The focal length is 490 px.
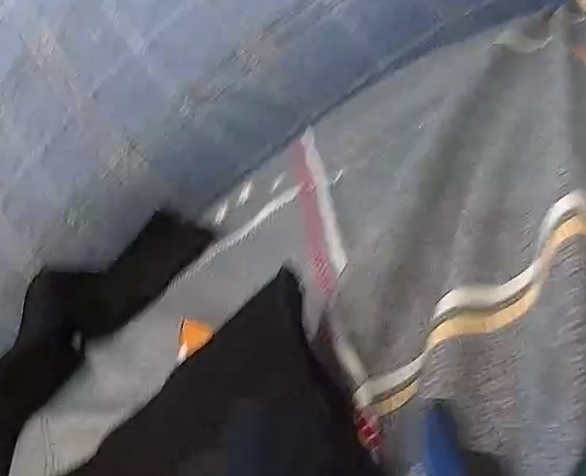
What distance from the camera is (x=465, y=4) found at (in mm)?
415

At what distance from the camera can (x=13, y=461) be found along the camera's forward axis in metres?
0.320

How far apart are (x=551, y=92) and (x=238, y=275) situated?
0.758 ft

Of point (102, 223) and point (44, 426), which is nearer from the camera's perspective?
point (44, 426)

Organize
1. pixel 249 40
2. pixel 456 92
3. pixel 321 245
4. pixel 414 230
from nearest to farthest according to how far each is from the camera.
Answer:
pixel 414 230 < pixel 321 245 < pixel 456 92 < pixel 249 40

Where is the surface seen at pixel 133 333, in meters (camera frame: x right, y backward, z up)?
(-0.118, -0.345, -0.068)

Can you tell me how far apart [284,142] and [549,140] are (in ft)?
0.865

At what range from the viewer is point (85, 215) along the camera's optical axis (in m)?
0.458

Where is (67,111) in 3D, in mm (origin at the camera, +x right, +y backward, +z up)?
(-220, -436, 127)

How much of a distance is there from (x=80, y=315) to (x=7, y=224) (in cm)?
18.8

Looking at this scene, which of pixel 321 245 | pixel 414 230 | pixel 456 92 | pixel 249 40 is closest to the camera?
pixel 414 230

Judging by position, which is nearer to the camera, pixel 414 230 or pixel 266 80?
pixel 414 230

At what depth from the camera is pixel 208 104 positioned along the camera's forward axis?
439 millimetres

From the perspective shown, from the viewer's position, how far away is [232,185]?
462 mm

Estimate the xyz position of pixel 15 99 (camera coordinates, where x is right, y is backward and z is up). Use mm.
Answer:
(-284, -432, 146)

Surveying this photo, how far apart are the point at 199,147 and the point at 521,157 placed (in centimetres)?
29.8

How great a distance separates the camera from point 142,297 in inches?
14.27

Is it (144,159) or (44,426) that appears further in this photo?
(144,159)

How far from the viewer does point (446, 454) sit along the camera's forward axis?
93 mm

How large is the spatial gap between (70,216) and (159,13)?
21.4 centimetres

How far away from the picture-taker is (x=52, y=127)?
0.439m

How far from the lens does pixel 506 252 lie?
194 mm

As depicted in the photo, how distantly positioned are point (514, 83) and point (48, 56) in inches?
16.47
